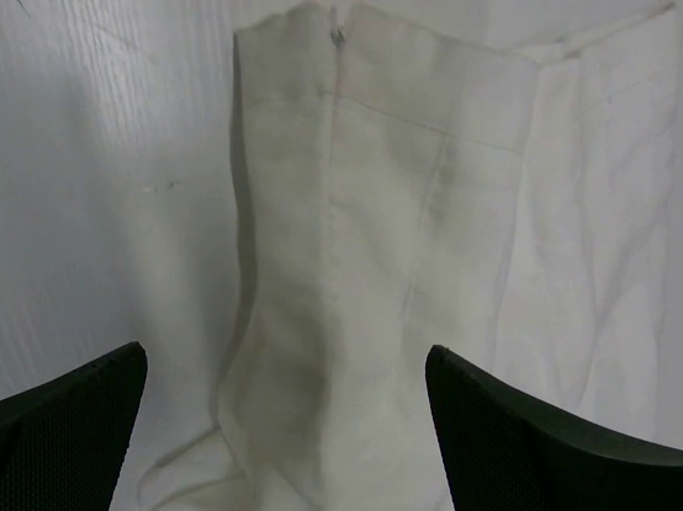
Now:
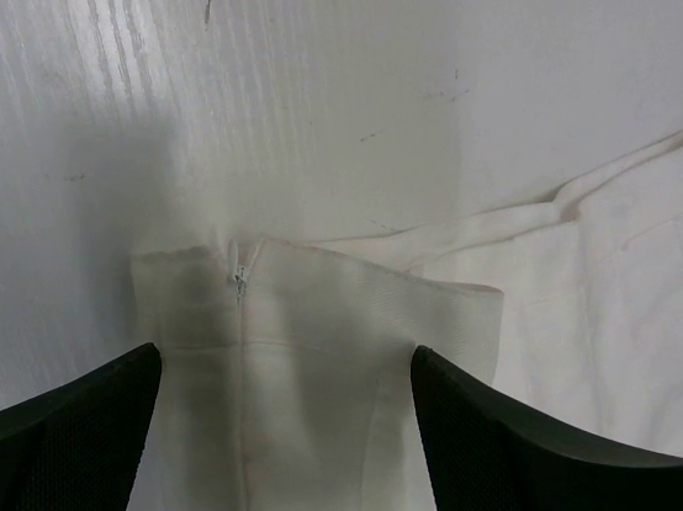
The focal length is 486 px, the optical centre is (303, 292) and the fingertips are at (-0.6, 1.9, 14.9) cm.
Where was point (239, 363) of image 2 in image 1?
[331, 113]
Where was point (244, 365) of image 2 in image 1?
[336, 115]
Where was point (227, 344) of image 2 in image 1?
[324, 92]
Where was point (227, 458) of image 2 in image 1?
[316, 198]
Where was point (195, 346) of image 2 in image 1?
[294, 95]
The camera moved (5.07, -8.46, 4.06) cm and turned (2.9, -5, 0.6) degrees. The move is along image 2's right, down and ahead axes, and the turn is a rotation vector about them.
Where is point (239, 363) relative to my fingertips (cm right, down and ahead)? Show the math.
In image 1: (331, 113)
Lens distortion: small
Without the rotation = (331, 113) rotated by (-2.9, 5, -0.6) degrees = (371, 139)
Disparity in y = 139 - 363 = -224 px
Pixels from centre = 139 - 292 = -153 px
Depth = (focal length * move down - pixels from centre * move ahead) / disparity = (486 * (-8.46) - (-153) * 4.06) / (-224) = (-4111.56 - (-621.18)) / (-224) = -3490.38 / (-224) = 15.6 cm
Right of the camera = (x - centre x) * depth / focal length = (239 - 303) * 15.6 / 486 = -2.1 cm
Down from the camera = (y - centre y) * depth / focal length = (363 - 292) * 15.6 / 486 = 2.3 cm
From the fingertips = (right, down, depth) - fingertips = (-2.1, 2.3, 15.6) - (-0.6, 1.9, 14.9) = (-1.5, 0.4, 0.7) cm
Would closing now pinch that exact spot? yes
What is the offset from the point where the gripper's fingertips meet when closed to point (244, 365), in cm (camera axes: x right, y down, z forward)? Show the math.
In image 1: (336, 115)
Lens distortion: small
Without the rotation = (336, 115) rotated by (-2.9, 5, -0.6) degrees = (376, 140)
Disparity in y = 140 - 365 = -225 px
Pixels from centre = 140 - 292 = -152 px
Depth = (focal length * move down - pixels from centre * move ahead) / disparity = (486 * (-8.46) - (-152) * 4.06) / (-225) = (-4111.56 - (-617.12)) / (-225) = -3494.44 / (-225) = 15.5 cm
Right of the camera = (x - centre x) * depth / focal length = (244 - 303) * 15.5 / 486 = -1.9 cm
Down from the camera = (y - centre y) * depth / focal length = (365 - 292) * 15.5 / 486 = 2.3 cm
From the fingertips = (right, down, depth) - fingertips = (-1.9, 2.3, 15.5) - (-0.6, 1.9, 14.9) = (-1.3, 0.4, 0.6) cm
Would closing now pinch that exact spot? yes
